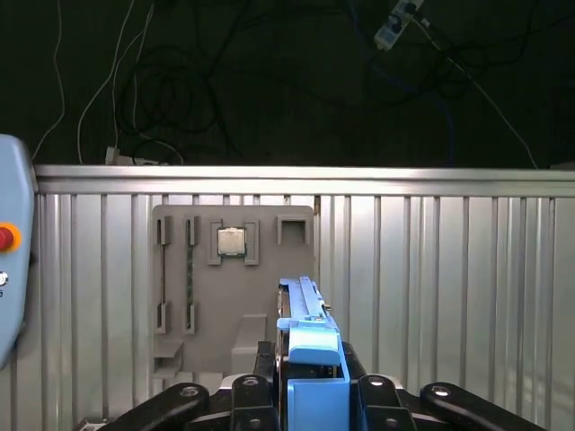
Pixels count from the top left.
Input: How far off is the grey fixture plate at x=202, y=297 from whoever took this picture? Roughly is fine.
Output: 0.45 m.
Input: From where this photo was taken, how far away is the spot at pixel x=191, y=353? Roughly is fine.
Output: 0.46 m.
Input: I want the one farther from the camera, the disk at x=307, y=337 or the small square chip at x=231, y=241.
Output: The small square chip.
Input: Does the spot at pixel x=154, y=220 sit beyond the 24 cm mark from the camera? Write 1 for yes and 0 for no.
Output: 1
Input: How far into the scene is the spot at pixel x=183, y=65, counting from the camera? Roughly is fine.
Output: 1.26 m.
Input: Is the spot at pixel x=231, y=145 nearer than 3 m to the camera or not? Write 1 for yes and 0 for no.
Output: 1
